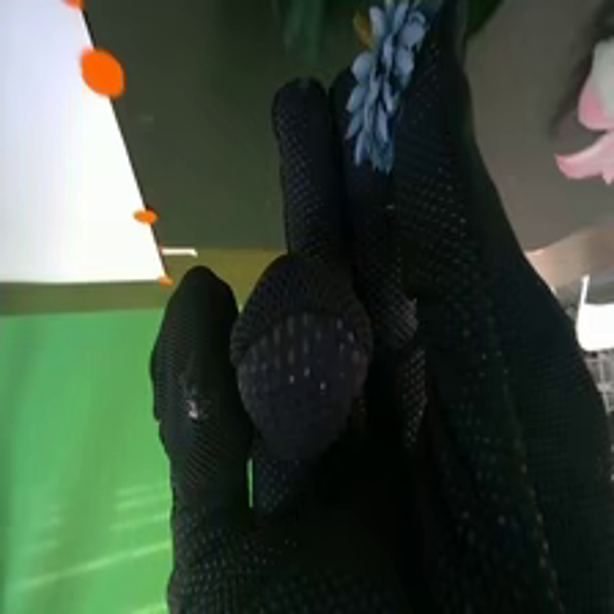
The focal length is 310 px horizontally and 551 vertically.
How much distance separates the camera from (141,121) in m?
0.137

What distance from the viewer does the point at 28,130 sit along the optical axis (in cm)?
13.2

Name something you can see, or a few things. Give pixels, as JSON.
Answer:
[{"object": "blue flower", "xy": [387, 83]}]

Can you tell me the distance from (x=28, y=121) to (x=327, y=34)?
0.413 feet

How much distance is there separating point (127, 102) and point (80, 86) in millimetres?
16

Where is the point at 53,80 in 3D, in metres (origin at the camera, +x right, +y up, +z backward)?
(-0.097, 0.048, -0.116)

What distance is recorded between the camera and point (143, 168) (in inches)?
6.34

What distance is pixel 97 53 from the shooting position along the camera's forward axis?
0.361 ft

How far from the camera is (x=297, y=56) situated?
12.4 centimetres

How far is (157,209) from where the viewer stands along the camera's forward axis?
0.625 feet

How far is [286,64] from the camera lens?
126 mm

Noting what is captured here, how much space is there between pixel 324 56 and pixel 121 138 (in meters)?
0.095

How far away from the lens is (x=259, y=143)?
0.526 ft

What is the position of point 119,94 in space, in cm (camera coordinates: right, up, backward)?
(-7.7, 4.8, -12.5)
